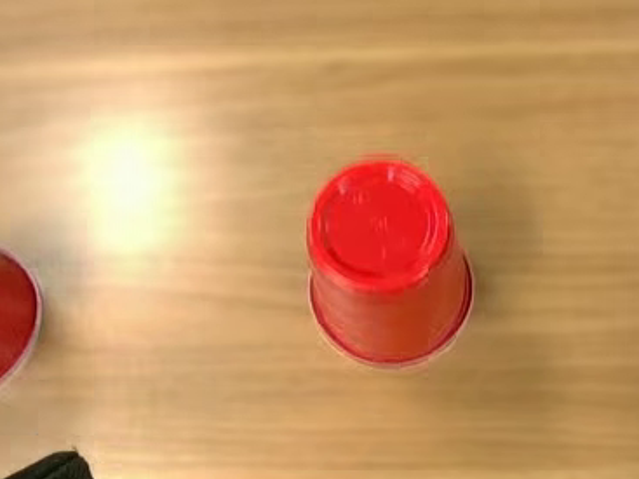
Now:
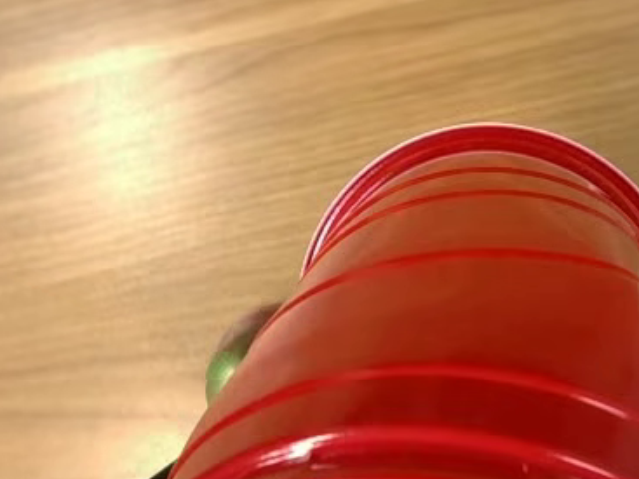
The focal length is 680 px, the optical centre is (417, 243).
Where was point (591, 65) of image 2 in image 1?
[627, 114]
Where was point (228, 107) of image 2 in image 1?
[369, 100]
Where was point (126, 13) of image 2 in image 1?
[302, 26]
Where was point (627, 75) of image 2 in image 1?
out of view
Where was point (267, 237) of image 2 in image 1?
hidden
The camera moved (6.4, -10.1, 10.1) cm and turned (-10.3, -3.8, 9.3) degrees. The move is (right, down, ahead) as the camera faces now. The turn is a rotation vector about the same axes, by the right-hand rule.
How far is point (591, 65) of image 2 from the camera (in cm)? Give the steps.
Match in image 1: (627, 114)
Lens distortion: small
Corrected for the turn = (627, 114) rotated by (10.3, 3.8, -9.3) degrees = (655, -62)
Shift in y = -62 − 65 = -127 px
Pixels from centre = -62 − 243 = -305 px
Depth = (focal length × move down − pixels from centre × move ahead) ÷ shift = (680 × (-10.1) − (-305) × 10.1) ÷ (-127) = (-6868 − (-3080.5)) ÷ (-127) = -3787.5 ÷ (-127) = 29.8 cm
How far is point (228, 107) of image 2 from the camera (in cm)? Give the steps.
Match in image 1: (369, 100)
Lens distortion: small
Corrected for the turn = (369, 100) rotated by (10.3, 3.8, -9.3) degrees = (379, -26)
Shift in x = 379 − 228 = 151 px
Pixels from centre = 379 − 417 = -38 px
Depth = (focal length × move right − pixels from centre × move ahead) ÷ shift = (680 × 6.4 − (-38) × 10.1) ÷ 151 = (4352 − (-383.8)) ÷ 151 = 4735.8 ÷ 151 = 31.4 cm
